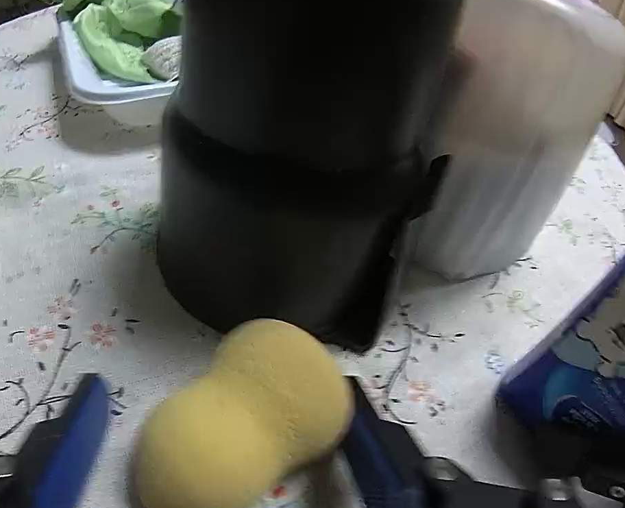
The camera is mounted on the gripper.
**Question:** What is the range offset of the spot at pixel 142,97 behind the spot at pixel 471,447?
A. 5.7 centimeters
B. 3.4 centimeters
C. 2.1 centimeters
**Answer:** B

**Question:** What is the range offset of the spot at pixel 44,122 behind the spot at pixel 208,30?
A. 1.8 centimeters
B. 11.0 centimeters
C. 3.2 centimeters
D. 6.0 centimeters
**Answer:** B

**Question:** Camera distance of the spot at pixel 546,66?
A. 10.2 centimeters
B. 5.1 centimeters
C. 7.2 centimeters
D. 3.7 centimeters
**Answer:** A

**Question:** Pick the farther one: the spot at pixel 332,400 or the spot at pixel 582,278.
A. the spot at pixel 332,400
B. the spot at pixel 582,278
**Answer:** B

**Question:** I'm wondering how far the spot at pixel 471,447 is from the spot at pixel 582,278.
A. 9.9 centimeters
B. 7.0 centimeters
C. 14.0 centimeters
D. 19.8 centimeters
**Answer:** C

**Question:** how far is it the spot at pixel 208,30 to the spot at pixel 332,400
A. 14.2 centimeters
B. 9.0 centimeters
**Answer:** B

